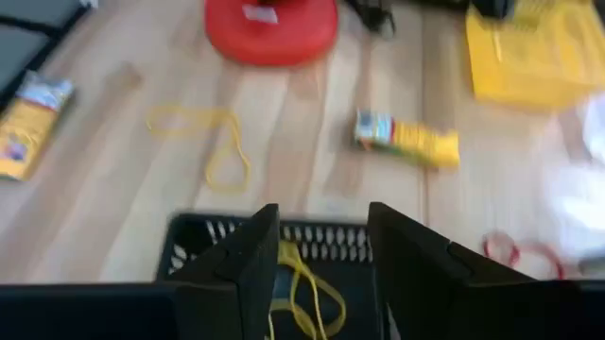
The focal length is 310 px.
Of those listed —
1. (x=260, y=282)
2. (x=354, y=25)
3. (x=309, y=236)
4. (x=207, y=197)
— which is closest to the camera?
(x=260, y=282)

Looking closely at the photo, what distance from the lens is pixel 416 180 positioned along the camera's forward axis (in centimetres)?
27.1

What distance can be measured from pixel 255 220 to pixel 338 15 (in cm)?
34.8

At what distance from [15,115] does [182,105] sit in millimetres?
127

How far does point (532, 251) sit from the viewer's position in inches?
9.76

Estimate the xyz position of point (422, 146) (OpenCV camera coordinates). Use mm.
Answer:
(104, -18, 265)

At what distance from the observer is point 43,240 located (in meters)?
0.223

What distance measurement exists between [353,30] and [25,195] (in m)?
0.352

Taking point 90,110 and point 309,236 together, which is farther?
point 90,110

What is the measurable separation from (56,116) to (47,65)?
79 millimetres

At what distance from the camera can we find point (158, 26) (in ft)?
1.108

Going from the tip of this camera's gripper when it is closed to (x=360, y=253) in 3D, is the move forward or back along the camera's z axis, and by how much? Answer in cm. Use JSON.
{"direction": "forward", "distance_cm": 11.0}

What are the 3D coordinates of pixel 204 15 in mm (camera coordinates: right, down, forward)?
(-105, -166, 334)

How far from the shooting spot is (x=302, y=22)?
1.056 feet

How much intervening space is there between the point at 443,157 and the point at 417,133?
1.19 inches

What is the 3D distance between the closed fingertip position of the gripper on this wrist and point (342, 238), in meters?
0.098

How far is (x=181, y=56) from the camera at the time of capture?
0.319 meters

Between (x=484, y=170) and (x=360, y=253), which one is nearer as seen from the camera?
(x=360, y=253)

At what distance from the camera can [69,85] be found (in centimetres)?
27.0

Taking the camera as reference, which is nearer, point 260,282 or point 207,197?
point 260,282

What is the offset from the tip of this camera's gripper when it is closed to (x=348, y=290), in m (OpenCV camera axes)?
(0.023, 0.069, 0.111)

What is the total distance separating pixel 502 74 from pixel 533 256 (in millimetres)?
162

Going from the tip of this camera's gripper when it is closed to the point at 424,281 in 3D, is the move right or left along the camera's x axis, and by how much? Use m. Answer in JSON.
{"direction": "right", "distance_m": 0.018}

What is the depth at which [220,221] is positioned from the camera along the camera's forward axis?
187mm

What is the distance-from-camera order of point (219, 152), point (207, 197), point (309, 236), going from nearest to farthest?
point (309, 236)
point (207, 197)
point (219, 152)

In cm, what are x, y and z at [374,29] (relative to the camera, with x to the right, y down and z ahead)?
(8.6, -16.2, 36.0)

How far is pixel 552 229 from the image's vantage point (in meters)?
0.259
